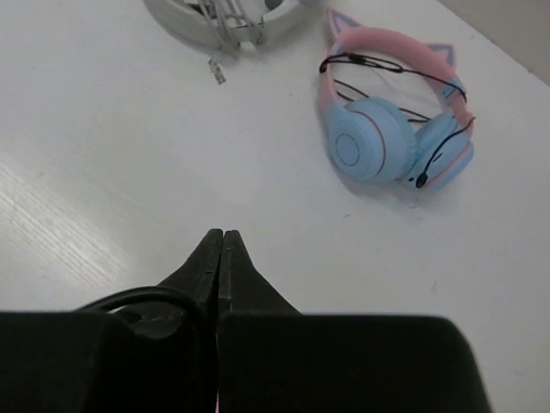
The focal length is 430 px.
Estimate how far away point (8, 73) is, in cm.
39.9
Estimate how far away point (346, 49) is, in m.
0.48
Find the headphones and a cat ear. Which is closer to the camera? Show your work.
Headphones: at (376, 146), depth ≈ 39.2 cm
Cat ear: at (445, 51), depth ≈ 51.7 cm
Comparison: 39.2 < 51.7
Closer to the camera: headphones
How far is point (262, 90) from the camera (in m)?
0.46
